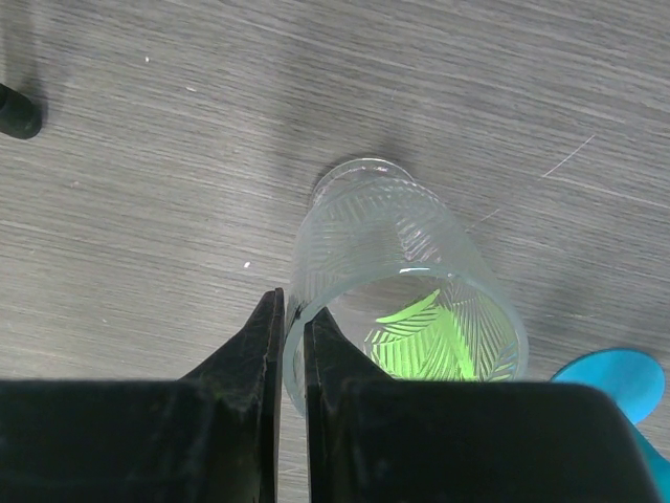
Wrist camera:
> Does the camera see the surface at [556, 468] from a shorter distance than the surface at [265, 59]?
yep
> What's the camera's distance to the surface at [246, 26]? In inches, please.
roughly 7.4 inches
> Give me the depth of the surface at [455, 341]. In inches, please.
roughly 6.1 inches
